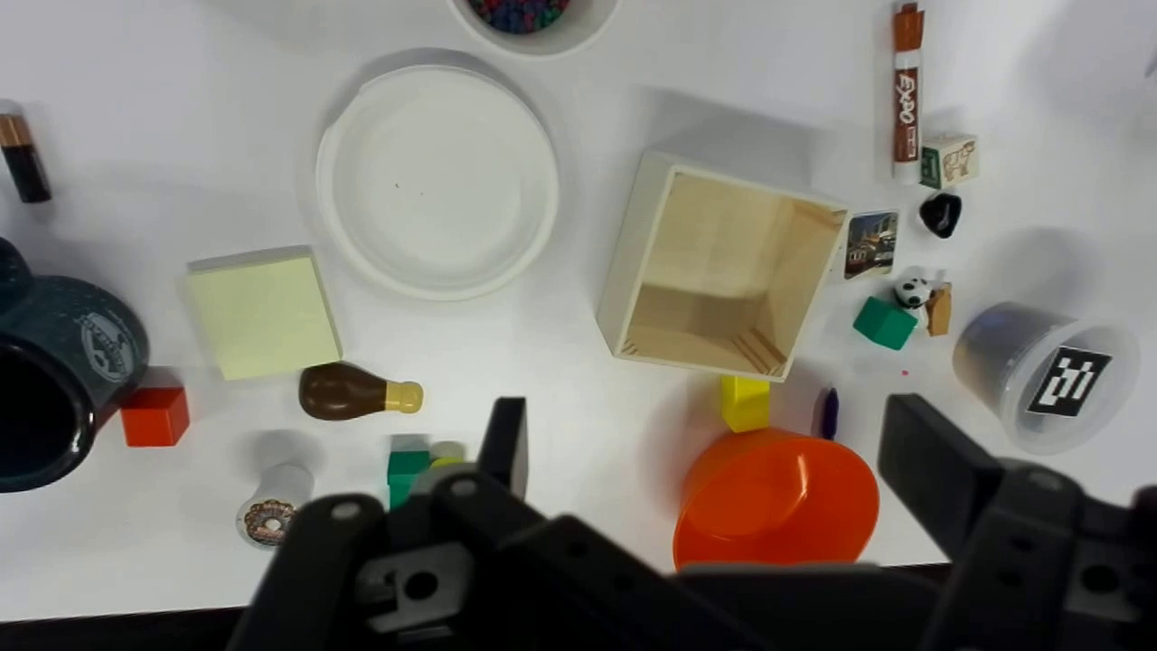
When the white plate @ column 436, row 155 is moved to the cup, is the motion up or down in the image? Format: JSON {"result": "down"}
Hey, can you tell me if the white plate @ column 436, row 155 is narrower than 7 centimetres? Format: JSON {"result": false}
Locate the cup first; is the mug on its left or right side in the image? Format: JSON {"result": "left"}
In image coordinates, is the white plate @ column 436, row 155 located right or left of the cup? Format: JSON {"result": "left"}
